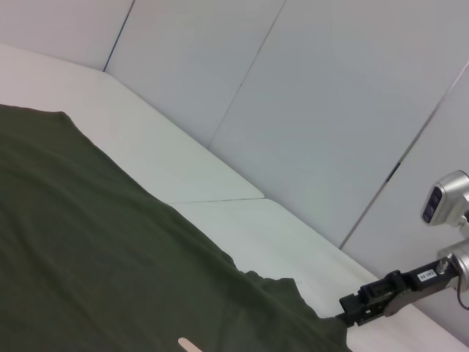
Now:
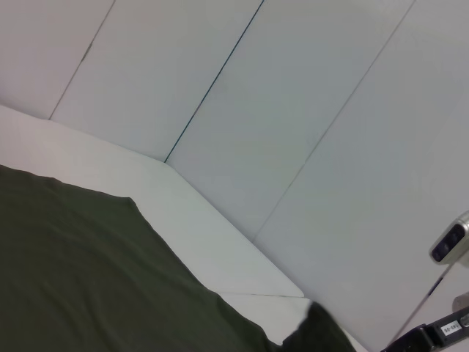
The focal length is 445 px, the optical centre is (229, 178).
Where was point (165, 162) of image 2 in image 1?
[104, 71]
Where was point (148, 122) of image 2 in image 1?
[76, 26]
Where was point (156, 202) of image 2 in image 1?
[95, 115]
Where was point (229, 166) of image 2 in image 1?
[174, 69]
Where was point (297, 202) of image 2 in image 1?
[250, 101]
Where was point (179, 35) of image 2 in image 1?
out of view
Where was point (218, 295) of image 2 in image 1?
[172, 205]
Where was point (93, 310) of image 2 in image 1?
[24, 238]
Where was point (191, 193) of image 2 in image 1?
[137, 103]
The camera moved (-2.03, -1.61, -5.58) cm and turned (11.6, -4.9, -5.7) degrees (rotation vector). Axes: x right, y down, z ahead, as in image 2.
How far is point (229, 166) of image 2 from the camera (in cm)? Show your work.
In image 1: (174, 69)
Lens distortion: small
Without the rotation = (174, 69) rotated by (-11.6, 4.9, 5.7) degrees = (220, 159)
Shift in x = 220 - 229 = -9 px, too small to triangulate
Depth ≈ 114.3 cm
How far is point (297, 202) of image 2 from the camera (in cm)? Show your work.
In image 1: (250, 101)
Lens distortion: small
Without the rotation = (250, 101) rotated by (-11.6, 4.9, 5.7) degrees = (291, 196)
Shift in x = 291 - 297 = -6 px, too small to triangulate
Depth ≈ 101.1 cm
